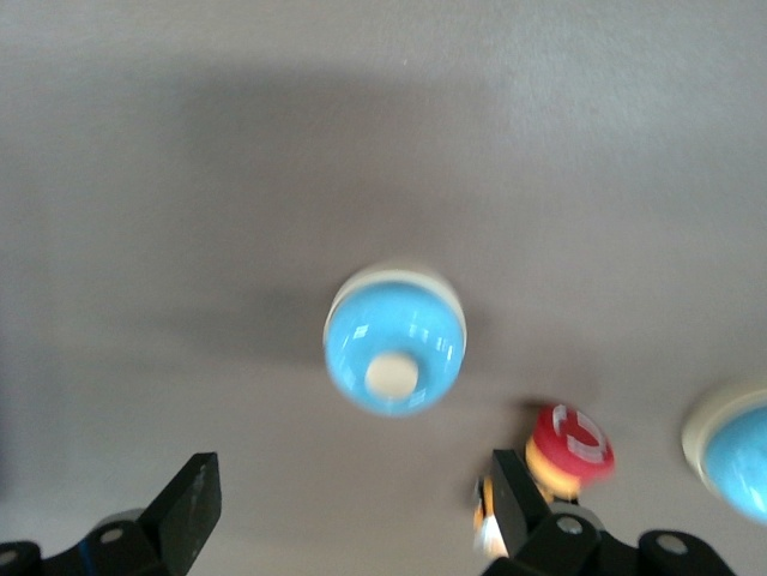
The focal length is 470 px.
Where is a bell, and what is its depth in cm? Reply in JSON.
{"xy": [393, 341], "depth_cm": 17.8}
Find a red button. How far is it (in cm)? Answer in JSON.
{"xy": [572, 443], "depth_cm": 20.5}
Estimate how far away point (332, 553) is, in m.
0.276
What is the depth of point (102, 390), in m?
0.240
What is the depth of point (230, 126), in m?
0.187
